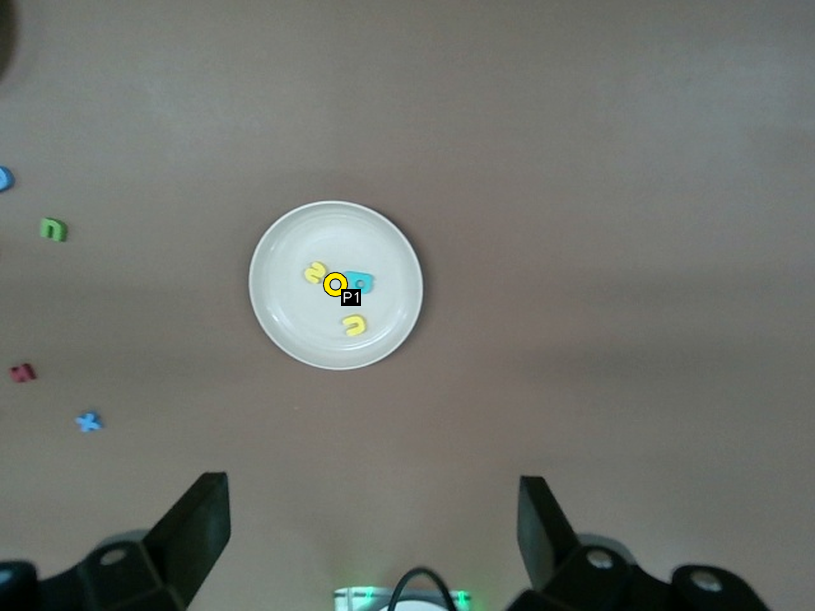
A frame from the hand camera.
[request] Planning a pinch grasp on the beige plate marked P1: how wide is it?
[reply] 19.9cm
